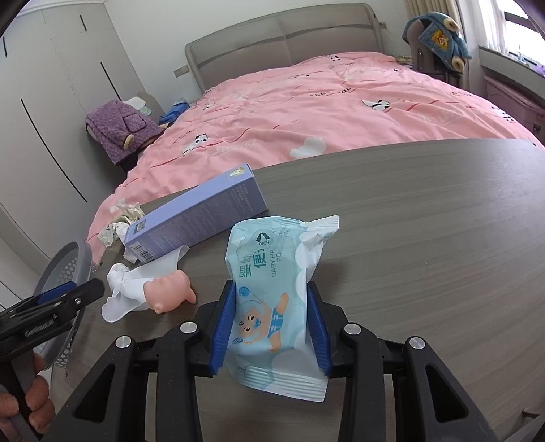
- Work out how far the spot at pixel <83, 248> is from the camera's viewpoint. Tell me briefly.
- Around 0.262 m.
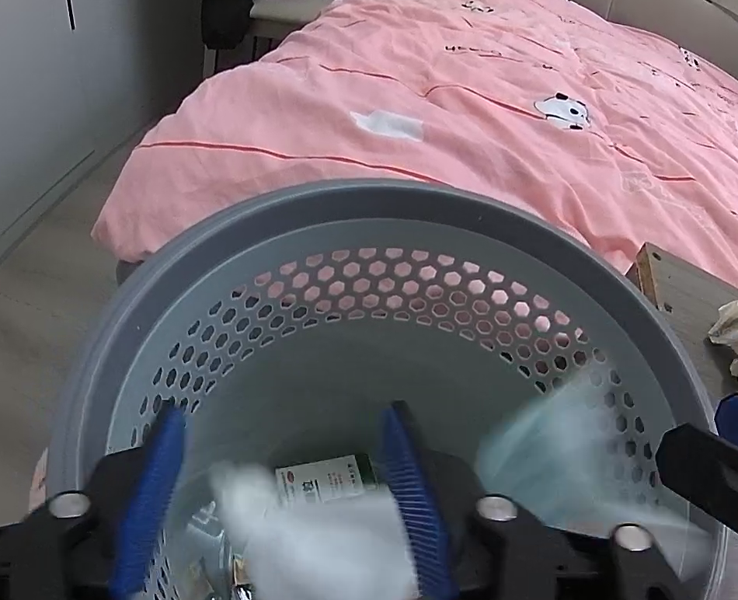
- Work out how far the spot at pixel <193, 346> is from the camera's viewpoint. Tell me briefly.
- Around 0.203 m.
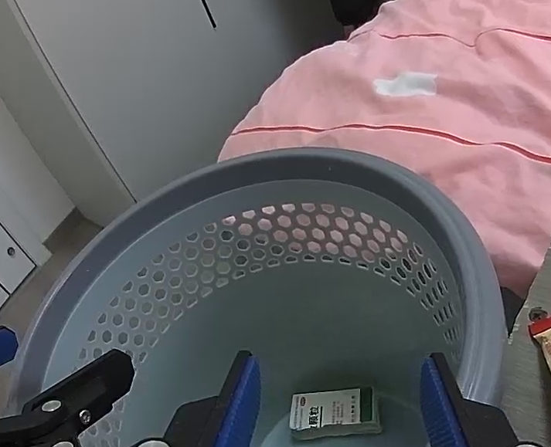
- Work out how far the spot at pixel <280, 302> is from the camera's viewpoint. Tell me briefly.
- Around 0.367 m.
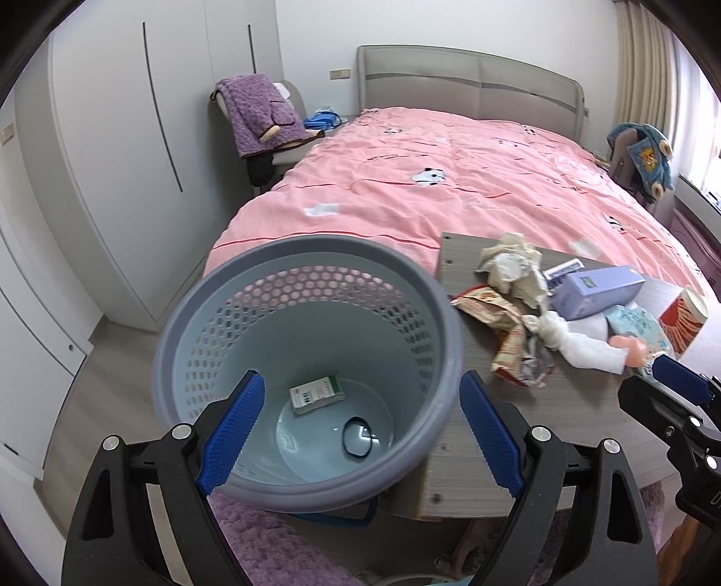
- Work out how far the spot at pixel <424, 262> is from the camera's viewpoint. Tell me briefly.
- Around 0.444 m.
